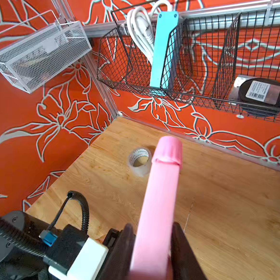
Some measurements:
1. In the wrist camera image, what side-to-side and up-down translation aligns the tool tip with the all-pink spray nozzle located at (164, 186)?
Jog 0.2 inches to the right and 1.2 inches up.
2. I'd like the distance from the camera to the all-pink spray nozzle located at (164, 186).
The camera is 3.3 inches from the all-pink spray nozzle located at (164, 186).
